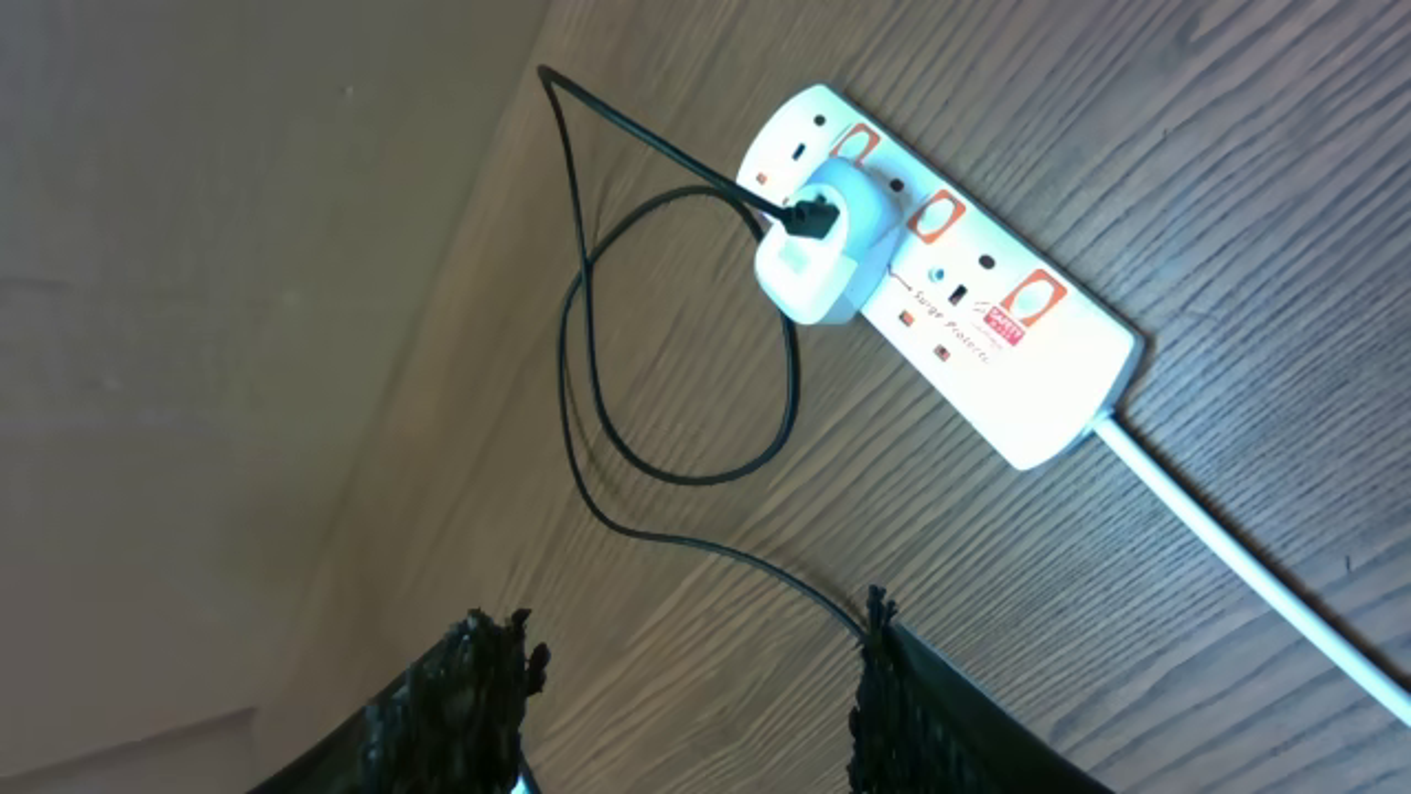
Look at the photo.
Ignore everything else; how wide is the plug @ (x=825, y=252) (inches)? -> 2.7 in
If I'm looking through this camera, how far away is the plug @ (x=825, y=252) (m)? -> 0.304 m
